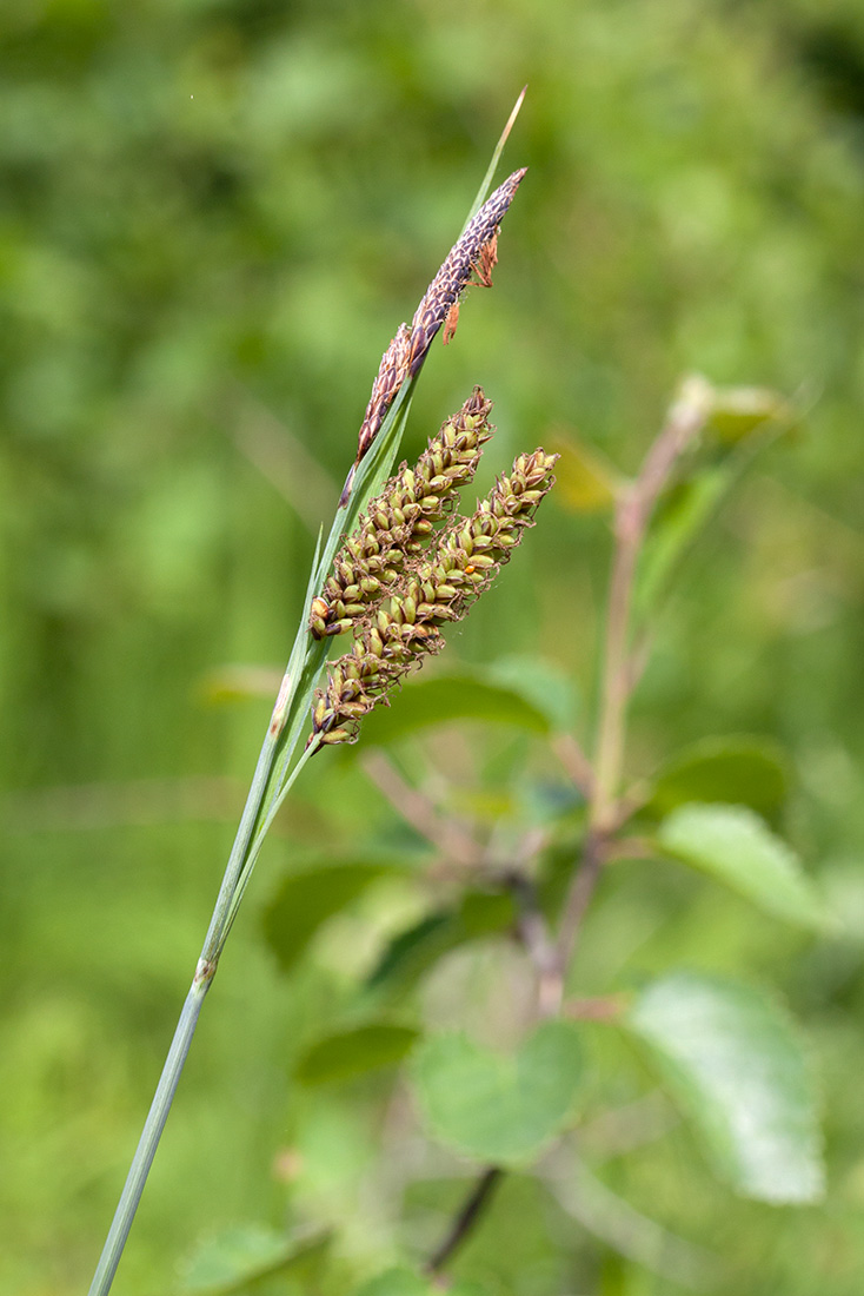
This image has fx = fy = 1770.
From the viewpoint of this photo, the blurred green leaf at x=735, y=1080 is 0.27m away.
